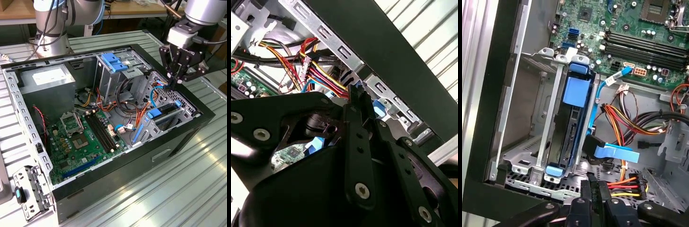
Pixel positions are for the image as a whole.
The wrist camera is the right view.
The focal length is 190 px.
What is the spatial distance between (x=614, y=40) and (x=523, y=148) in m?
0.220

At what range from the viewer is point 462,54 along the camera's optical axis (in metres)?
0.362

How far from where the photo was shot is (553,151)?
194mm

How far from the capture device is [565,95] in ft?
0.600

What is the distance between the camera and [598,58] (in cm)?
31.4

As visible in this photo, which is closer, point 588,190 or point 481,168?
point 588,190

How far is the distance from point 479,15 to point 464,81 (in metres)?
0.127

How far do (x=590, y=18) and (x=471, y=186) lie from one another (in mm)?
293

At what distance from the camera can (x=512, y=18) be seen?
0.170 m

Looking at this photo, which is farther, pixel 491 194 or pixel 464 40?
pixel 464 40

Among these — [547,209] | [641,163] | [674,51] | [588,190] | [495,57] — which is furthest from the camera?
[641,163]

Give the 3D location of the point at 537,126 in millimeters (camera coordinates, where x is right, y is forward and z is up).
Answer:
(-70, 349, -24)

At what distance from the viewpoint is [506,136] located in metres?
0.240

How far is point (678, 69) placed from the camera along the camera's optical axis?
0.974ft

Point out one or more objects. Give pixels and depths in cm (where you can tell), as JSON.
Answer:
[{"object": "drive cage", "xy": [552, 108], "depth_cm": 19.1}, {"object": "disk", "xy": [573, 108], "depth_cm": 18.9}, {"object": "flat blue cable", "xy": [618, 154]}]

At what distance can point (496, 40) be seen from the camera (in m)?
0.173

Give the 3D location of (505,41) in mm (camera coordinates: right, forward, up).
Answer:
(-63, 172, 65)

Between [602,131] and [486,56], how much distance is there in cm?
25.8
